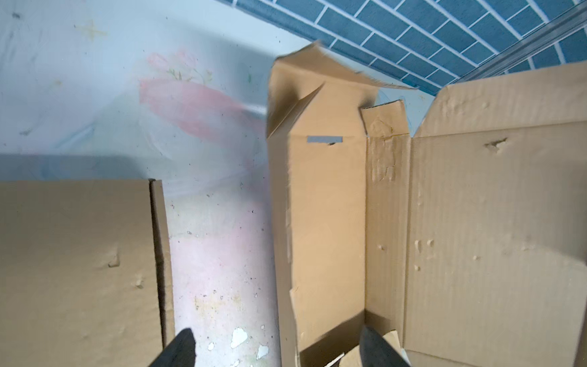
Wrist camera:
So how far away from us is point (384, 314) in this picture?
31.1 centimetres
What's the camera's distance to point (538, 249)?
24.6 centimetres
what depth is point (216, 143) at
30.1 centimetres
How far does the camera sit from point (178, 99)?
29.1 centimetres
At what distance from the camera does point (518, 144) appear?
24.9 centimetres
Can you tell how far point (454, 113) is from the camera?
26.5 centimetres
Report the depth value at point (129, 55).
27.5 centimetres
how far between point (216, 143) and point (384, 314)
32.1 centimetres
